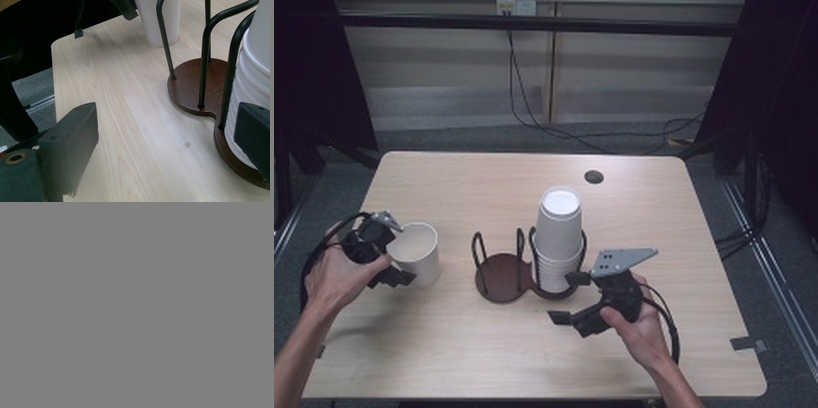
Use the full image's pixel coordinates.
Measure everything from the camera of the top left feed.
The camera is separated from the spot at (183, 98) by 9.4 in.
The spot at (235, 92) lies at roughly 5.5 in from the camera.
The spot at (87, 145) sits 3.4 in from the camera.
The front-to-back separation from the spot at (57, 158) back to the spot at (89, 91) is 9.8 in.
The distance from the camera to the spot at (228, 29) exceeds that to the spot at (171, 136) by 4.5 in.
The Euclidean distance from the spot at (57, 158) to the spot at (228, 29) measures 14.6 in.
